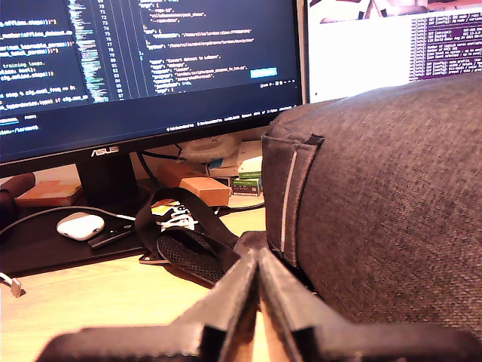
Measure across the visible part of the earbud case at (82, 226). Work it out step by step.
True size ≈ 7.4 cm
Edges: (56, 226), (104, 226)
Size in the image = 104 − 56 = 48 px
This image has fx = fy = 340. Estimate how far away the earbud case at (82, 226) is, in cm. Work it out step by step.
Distance from the camera = focal length × true size / size in the image = 340 × 7.4 / 48 = 52.4 cm
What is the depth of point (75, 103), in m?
0.419
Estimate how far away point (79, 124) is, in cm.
42.5
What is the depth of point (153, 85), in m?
0.446
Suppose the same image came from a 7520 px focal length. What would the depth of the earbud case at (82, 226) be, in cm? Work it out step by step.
Distance from the camera = focal length × true size / size in the image = 7520 × 7.4 / 48 = 1159.3 cm
